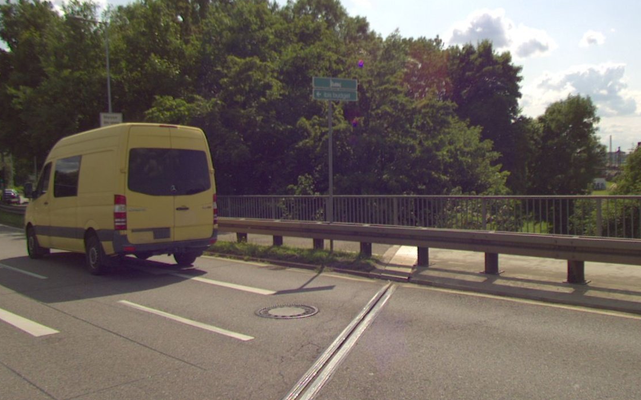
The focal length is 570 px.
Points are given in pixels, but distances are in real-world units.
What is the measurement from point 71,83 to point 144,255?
20.8 metres

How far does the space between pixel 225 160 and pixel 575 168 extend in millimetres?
63223

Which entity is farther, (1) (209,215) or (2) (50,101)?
(2) (50,101)

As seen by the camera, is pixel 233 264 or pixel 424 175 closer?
pixel 233 264

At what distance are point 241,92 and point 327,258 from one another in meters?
12.4

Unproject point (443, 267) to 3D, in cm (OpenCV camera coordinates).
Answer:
(210, 112, 971)

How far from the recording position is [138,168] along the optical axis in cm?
921

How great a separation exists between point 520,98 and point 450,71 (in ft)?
27.7

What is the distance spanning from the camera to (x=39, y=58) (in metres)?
33.1

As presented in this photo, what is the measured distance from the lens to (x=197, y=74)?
24.8 meters

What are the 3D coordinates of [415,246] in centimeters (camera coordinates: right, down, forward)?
(158, 75, 944)

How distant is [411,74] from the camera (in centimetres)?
5676

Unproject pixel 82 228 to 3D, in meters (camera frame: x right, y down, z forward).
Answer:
(-4.32, 0.50, 10.54)

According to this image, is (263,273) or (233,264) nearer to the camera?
(263,273)

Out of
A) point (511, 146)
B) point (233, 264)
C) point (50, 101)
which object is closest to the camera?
point (233, 264)

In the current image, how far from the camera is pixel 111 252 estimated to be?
9.79 meters

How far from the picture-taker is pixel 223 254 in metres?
10.0

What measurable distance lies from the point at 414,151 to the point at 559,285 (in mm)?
12294

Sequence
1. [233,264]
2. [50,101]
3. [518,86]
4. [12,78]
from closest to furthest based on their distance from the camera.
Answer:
[233,264] < [50,101] < [12,78] < [518,86]

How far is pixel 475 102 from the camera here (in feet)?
168

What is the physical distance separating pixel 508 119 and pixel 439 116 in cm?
2922

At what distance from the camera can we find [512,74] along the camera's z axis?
5263cm

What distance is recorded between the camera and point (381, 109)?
73.6 ft
